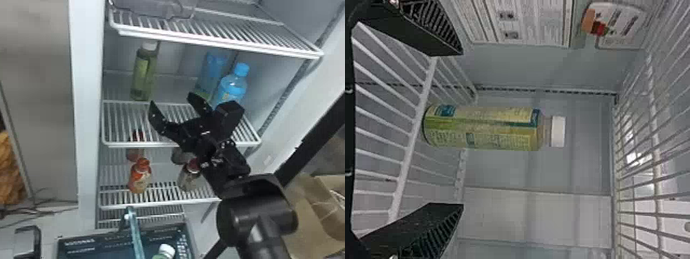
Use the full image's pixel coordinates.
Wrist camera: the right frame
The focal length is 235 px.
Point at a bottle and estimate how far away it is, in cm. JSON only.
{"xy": [492, 129], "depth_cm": 28.1}
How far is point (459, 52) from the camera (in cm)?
17.2
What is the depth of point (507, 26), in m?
0.303
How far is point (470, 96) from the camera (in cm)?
45.5
